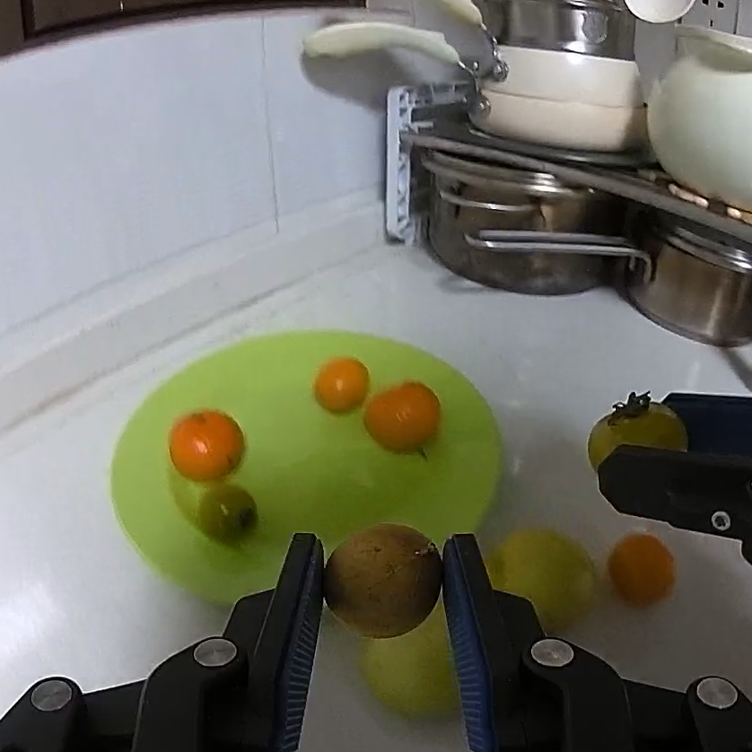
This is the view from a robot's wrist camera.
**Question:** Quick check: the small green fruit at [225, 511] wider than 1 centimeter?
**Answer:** Yep.

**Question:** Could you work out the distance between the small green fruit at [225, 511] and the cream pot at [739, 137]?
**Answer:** The estimated distance from the cream pot at [739, 137] to the small green fruit at [225, 511] is 39.6 centimeters.

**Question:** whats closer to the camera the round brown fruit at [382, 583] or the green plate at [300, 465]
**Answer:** Between the round brown fruit at [382, 583] and the green plate at [300, 465], the lens is nearest to the round brown fruit.

